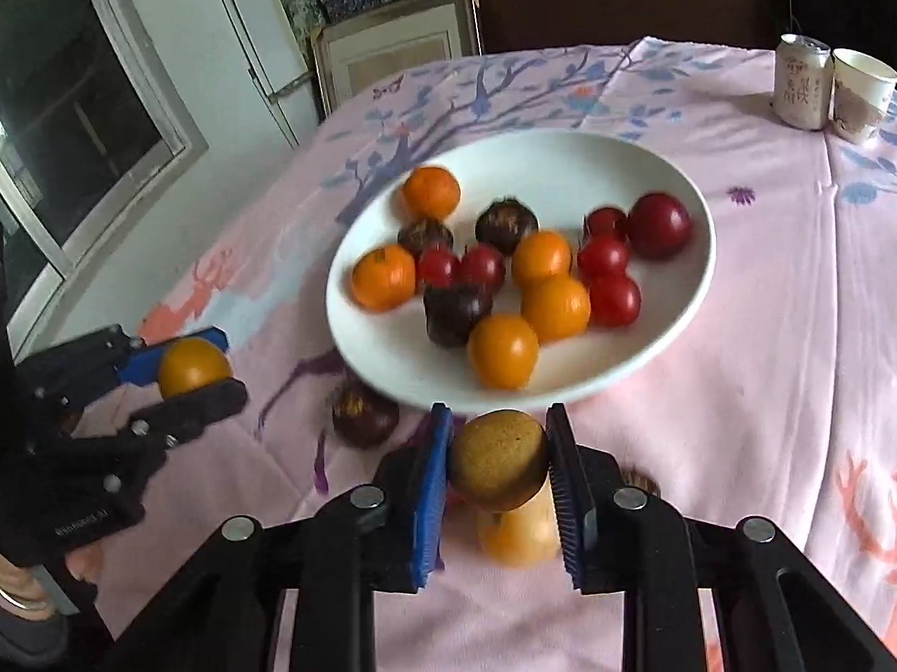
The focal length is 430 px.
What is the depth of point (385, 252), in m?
0.27
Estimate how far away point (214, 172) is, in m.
1.12
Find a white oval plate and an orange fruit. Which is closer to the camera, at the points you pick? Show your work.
White oval plate: at (561, 172), depth: about 33.6 cm
Orange fruit: at (382, 280), depth: about 26.7 cm
Compare the depths: 26.7 < 33.6
Closer: orange fruit
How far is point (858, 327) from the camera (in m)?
0.19
